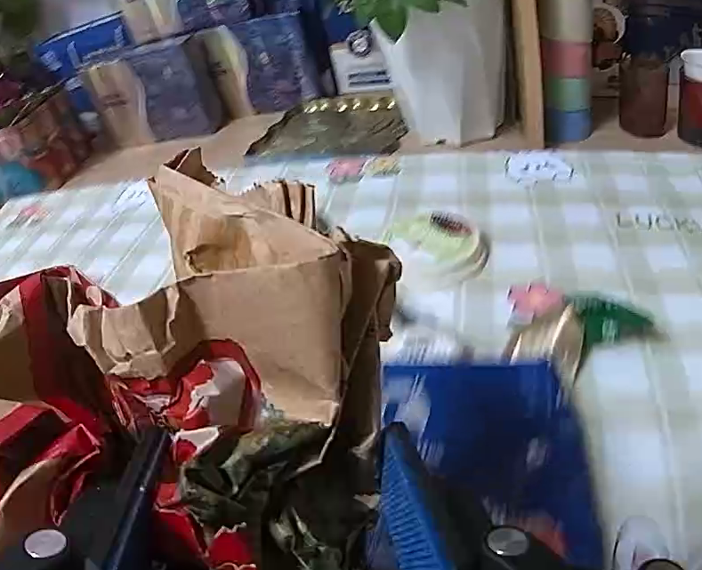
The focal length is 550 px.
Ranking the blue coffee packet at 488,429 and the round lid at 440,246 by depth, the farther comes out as the round lid.
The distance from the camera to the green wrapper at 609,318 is thirty-two centimetres.
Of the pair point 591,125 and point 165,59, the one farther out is point 165,59.
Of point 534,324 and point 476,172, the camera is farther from point 476,172.
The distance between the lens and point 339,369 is ten centimetres.
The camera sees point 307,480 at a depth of ten centimetres.
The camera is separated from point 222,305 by eleven centimetres.
